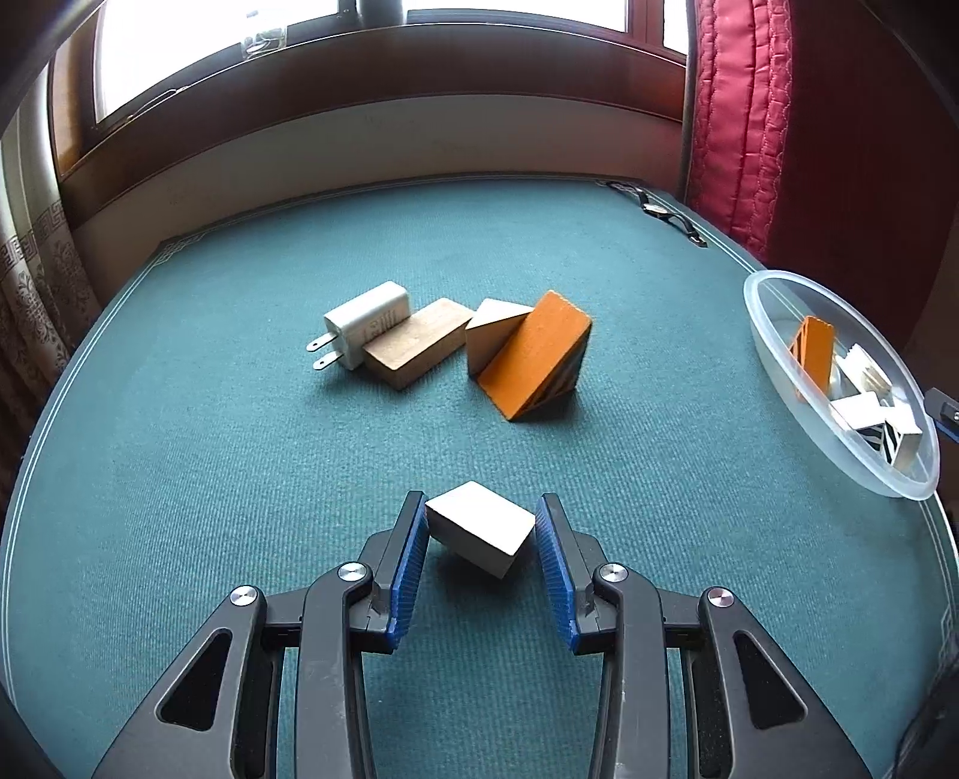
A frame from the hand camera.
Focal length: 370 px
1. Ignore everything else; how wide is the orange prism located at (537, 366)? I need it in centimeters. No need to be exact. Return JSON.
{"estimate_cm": 4}
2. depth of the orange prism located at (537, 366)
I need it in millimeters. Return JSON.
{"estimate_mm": 162}
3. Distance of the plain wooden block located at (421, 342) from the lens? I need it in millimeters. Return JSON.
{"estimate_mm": 181}
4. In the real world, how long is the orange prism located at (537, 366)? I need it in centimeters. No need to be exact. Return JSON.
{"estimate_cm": 6}
